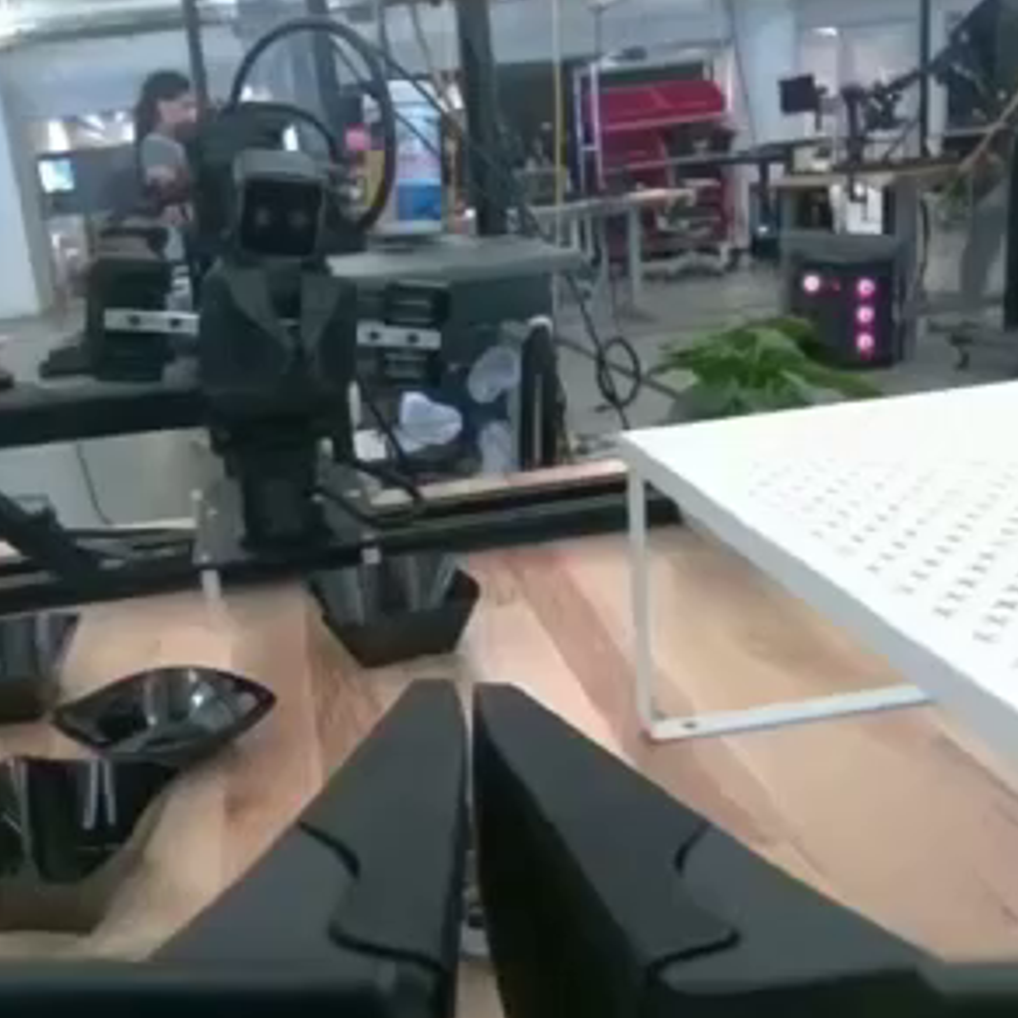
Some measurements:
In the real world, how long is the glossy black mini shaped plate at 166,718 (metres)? About 0.095 metres.
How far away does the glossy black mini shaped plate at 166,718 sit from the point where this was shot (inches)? About 20.7 inches.
